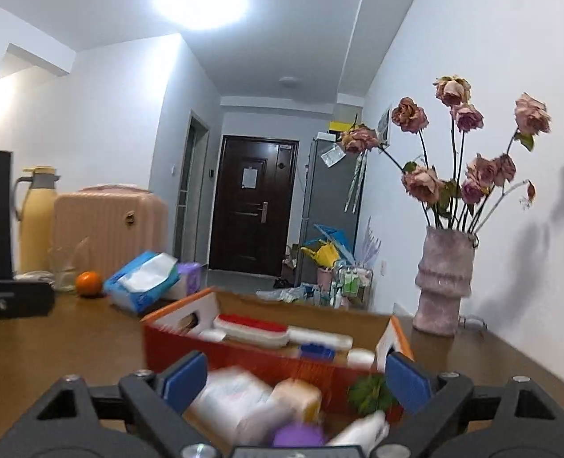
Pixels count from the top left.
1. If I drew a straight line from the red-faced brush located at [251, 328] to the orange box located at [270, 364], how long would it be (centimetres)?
19.1
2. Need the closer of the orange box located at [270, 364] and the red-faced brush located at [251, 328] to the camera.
orange box
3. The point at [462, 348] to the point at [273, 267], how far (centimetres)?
455.5
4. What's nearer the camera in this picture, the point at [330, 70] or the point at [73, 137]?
point at [73, 137]
